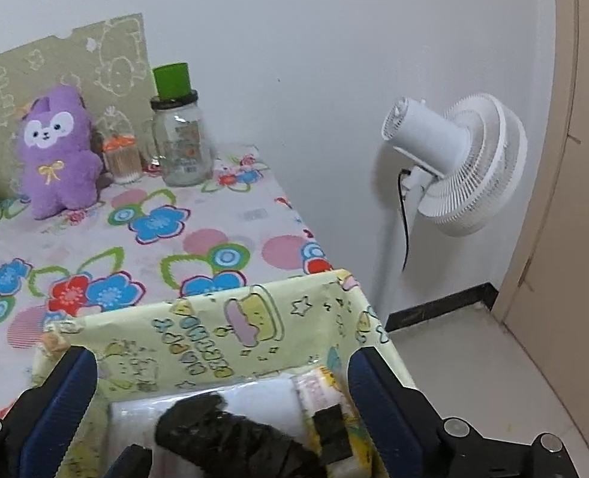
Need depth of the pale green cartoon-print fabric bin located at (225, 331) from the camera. The pale green cartoon-print fabric bin located at (225, 331) appears at a camera distance of 22.2 cm.
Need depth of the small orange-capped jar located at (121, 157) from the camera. The small orange-capped jar located at (121, 157) appears at a camera distance of 55.0 cm.
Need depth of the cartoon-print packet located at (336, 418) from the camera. The cartoon-print packet located at (336, 418) appears at a camera distance of 18.7 cm.
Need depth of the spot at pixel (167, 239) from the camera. The spot at pixel (167, 239) appears at a camera distance of 43.4 cm.
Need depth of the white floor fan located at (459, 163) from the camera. The white floor fan located at (459, 163) appears at a camera distance of 63.0 cm.
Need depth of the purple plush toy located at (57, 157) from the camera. The purple plush toy located at (57, 157) appears at a camera distance of 47.3 cm.
